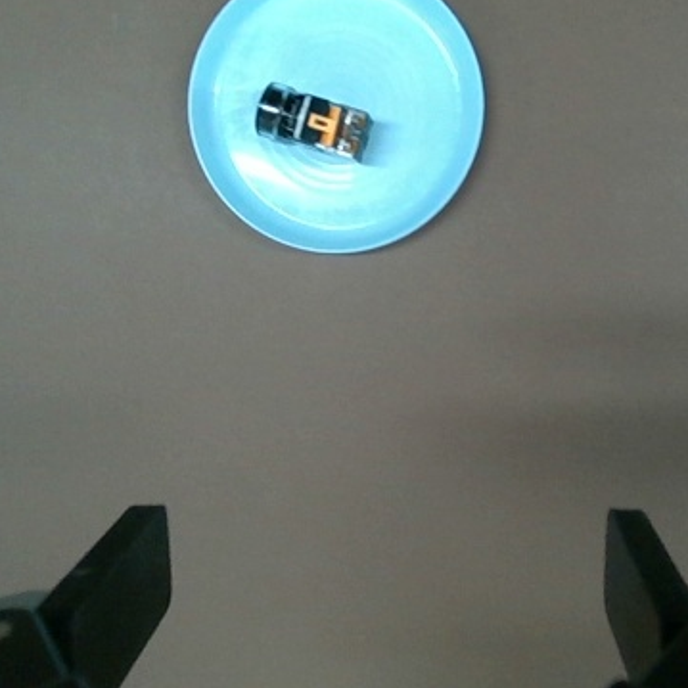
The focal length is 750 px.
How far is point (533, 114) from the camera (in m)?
0.482
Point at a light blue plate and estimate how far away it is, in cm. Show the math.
Pixel: (340, 29)
Edge pixels: (188, 104), (483, 104)
Size in the image = 483 - 188 = 295 px
Real size ≈ 18.6 cm
Depth = focal length × real size / size in the image = 750 × 18.6 / 295 = 47.3 cm
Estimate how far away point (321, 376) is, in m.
0.490
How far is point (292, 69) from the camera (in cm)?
47.9
